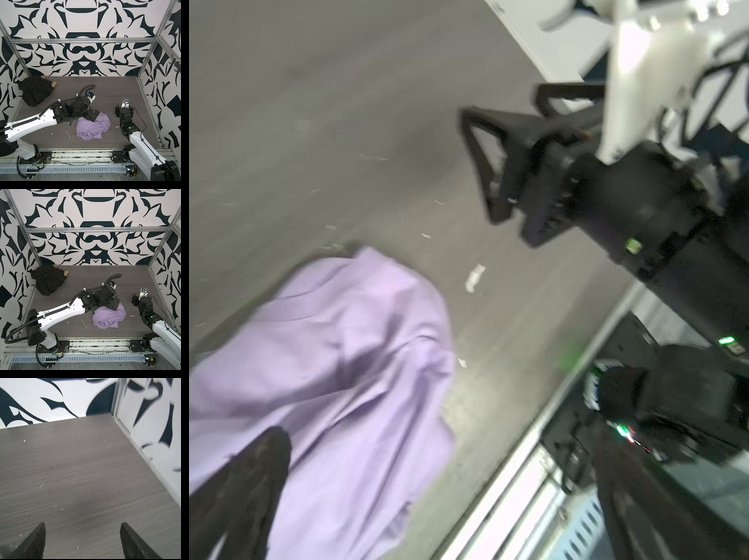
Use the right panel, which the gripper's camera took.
the lilac fabric @ 326,369 left-right relation to gripper:
Left.
lens-to-lilac fabric @ 326,369 distance:
27 cm.
